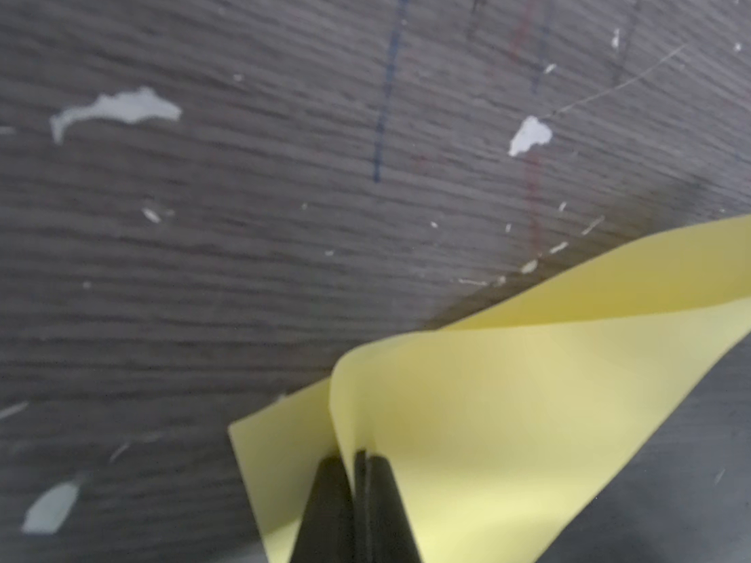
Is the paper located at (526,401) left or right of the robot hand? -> To grasp the paper located at (526,401), the jaws have to slide right.
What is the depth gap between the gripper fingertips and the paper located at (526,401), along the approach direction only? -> Along where the gripper points, the separation between its tips and the paper located at (526,401) is 21 mm.
